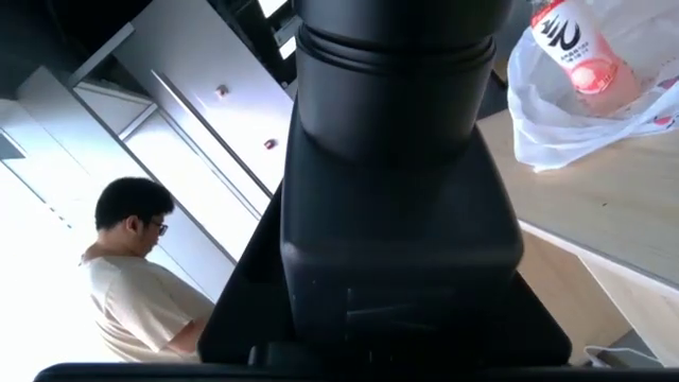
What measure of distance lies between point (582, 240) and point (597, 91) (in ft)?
0.894

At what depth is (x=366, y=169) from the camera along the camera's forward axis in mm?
63

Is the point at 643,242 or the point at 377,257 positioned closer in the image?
the point at 377,257

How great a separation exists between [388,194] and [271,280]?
0.036m

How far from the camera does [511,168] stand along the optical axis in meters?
0.611

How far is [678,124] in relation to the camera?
379 millimetres

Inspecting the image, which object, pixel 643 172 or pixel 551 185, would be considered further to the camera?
pixel 551 185

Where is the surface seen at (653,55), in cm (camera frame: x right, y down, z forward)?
(46.6, -20.3, 51.0)

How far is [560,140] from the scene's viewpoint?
1.667ft

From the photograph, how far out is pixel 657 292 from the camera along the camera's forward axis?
10.27 inches

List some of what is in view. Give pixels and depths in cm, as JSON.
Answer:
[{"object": "pump bottle", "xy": [586, 55], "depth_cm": 48.4}, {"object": "shopping bag", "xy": [605, 127], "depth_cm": 46.2}]

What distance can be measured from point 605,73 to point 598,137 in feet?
0.374

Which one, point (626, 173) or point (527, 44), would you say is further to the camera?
point (527, 44)

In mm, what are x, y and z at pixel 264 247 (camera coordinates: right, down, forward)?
(-18, 14, 84)

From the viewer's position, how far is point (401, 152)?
6.2cm

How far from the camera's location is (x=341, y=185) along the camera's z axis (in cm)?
6.2

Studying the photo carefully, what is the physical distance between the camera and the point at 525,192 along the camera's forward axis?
512 mm

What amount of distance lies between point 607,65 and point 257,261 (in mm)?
595
